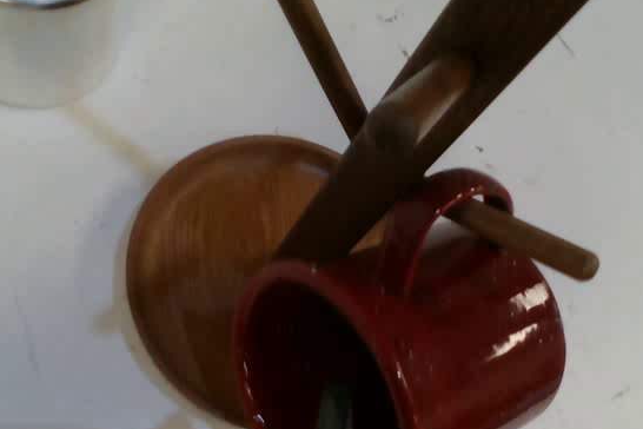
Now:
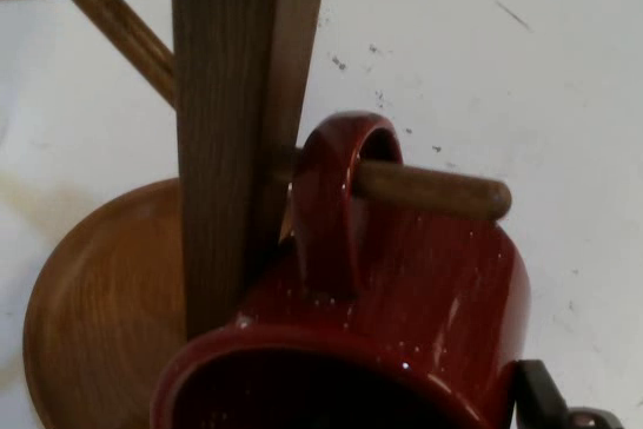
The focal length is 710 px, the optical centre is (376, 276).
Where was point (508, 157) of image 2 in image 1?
[536, 169]
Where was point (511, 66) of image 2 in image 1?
[551, 87]
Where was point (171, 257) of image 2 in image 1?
[251, 206]
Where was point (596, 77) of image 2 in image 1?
[621, 111]
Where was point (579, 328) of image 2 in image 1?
[572, 327]
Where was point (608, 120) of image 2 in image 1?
[624, 152]
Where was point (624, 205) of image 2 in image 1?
[625, 229]
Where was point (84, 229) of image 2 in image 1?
[183, 169]
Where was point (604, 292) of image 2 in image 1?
[597, 301]
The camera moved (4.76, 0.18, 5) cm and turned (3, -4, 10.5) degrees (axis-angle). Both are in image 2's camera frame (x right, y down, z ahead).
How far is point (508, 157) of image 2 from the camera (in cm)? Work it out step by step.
Match in image 1: (536, 169)
Lens distortion: small
With the camera's turn undone = (536, 169) rotated by (-3, 4, -10.5) degrees = (568, 173)
Shift in x = 568 - 508 = 60 px
Pixels from centre = 568 - 376 = 192 px
Depth = (focal length × move right - pixels from centre × move ahead) / shift = (710 × 4.76 - 192 × 5) / 60 = (3379.6 - 960) / 60 = 2419.6 / 60 = 40.3 cm
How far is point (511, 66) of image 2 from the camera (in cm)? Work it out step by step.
Match in image 1: (551, 87)
Lens distortion: small
With the camera's turn undone = (551, 87) rotated by (-3, 4, -10.5) degrees = (567, 90)
Shift in x = 567 - 511 = 56 px
Pixels from centre = 567 - 376 = 191 px
Depth = (focal length × move right - pixels from centre × move ahead) / shift = (710 × 4.76 - 191 × 5) / 56 = (3379.6 - 955) / 56 = 2424.6 / 56 = 43.3 cm
